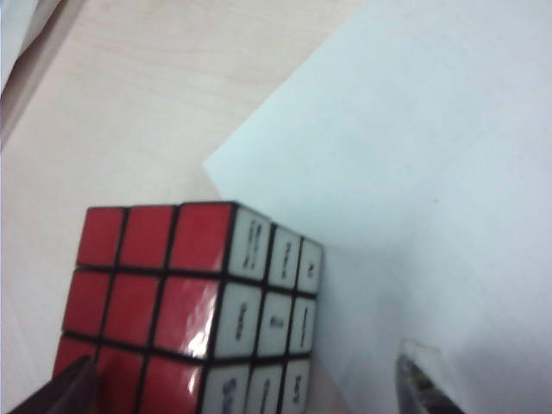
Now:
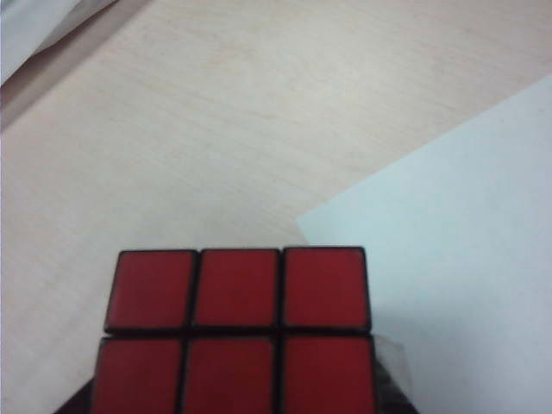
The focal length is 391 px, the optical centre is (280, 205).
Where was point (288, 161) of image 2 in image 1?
[207, 89]
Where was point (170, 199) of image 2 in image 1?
[130, 143]
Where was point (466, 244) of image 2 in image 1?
[337, 130]
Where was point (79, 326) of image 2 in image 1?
hidden
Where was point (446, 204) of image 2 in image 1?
[324, 98]
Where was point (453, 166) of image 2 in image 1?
[331, 59]
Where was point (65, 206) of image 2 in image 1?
[67, 164]
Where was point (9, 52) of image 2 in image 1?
[7, 51]
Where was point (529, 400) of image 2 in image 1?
[377, 251]
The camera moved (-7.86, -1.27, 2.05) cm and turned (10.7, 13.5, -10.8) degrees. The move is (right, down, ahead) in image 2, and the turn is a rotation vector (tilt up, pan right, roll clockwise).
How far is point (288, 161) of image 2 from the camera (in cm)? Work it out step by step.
Match in image 1: (207, 89)
Lens distortion: small
Without the rotation = (207, 89) rotated by (-10.7, -13.5, 10.8) degrees = (129, 139)
Disparity in x = 129 - 288 = -159 px
Pixels from centre = 129 - 280 = -151 px
Depth = (focal length × move right - pixels from centre × move ahead) / disparity = (391 × (-7.86) - (-151) × 2.05) / (-159) = (-3073.26 - (-309.55)) / (-159) = -2763.71 / (-159) = 17.4 cm
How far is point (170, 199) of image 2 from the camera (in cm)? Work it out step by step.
Match in image 1: (130, 143)
Lens distortion: small
Without the rotation = (130, 143) rotated by (-10.7, -13.5, 10.8) degrees = (26, 174)
Disparity in x = 26 - 170 = -144 px
Pixels from centre = 26 - 280 = -254 px
Depth = (focal length × move right - pixels from centre × move ahead) / disparity = (391 × (-7.86) - (-254) × 2.05) / (-144) = (-3073.26 - (-520.7)) / (-144) = -2552.56 / (-144) = 17.7 cm
